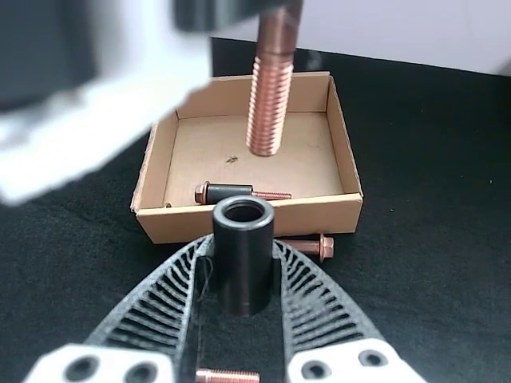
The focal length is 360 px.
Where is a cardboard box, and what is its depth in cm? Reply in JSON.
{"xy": [196, 147], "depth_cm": 33.8}
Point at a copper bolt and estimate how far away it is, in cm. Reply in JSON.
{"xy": [322, 247], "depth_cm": 24.8}
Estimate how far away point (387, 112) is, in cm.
36.1
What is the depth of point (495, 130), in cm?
33.6
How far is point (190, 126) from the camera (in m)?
0.359
